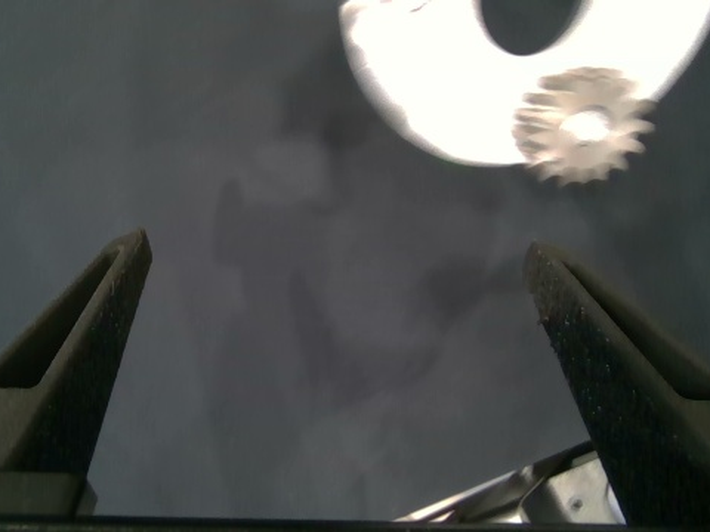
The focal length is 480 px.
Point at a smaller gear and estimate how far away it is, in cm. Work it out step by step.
Pixel: (579, 127)
Edge pixels: (574, 69), (594, 178)
Span in the image = sqrt((594 - 574)^2 + (178 - 69)^2) = 111 px
True span ≈ 4.5 cm
Distance from the camera = focal length * true span / span in the image = 480 * 4.5 / 111 = 19.5 cm
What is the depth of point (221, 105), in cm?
21.5
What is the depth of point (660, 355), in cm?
8.6
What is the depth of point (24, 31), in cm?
20.7
